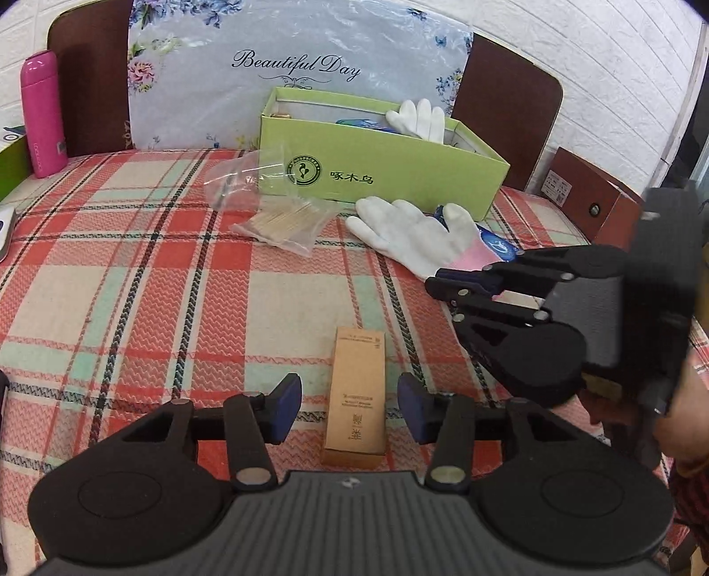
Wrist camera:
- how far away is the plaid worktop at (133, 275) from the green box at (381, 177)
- The distance is about 10.1 inches.
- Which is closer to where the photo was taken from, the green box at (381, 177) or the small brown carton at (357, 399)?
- The small brown carton is closer to the camera.
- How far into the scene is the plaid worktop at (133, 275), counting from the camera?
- Roughly 8.7 inches.
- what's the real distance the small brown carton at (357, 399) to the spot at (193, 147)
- Around 17.2 inches.
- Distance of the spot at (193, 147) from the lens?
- The depth is 16.2 inches.
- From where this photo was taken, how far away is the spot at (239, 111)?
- It's about 15.3 inches away.
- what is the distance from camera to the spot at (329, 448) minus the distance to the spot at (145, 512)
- The gap is 4.1 inches.
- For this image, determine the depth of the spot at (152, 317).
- That's 7.9 inches.
